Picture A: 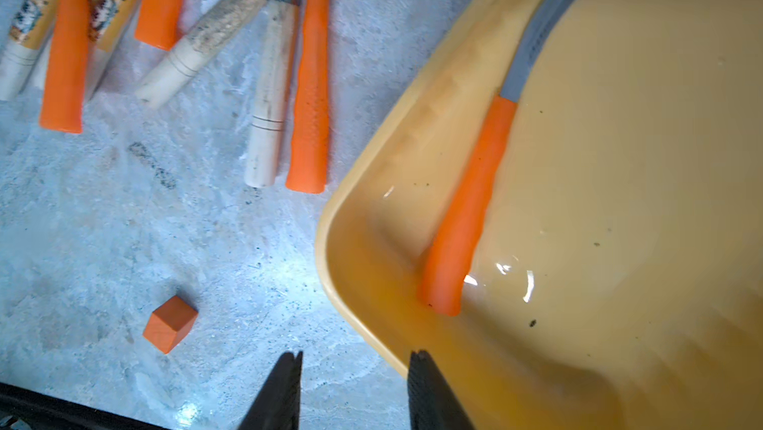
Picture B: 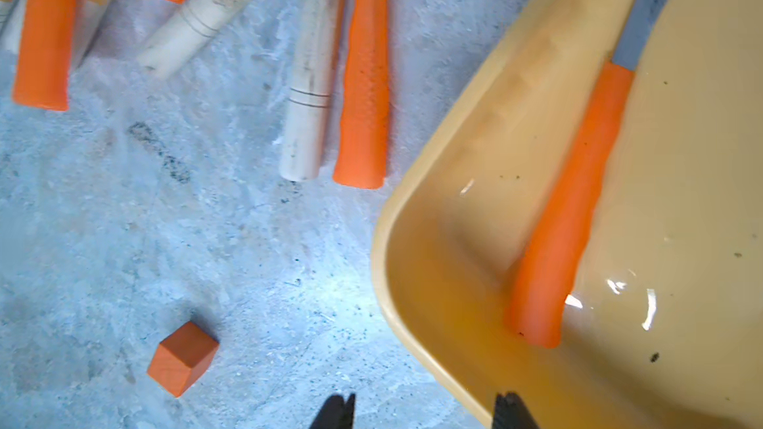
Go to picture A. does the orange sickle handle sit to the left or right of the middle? Left.
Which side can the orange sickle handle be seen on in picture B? Left.
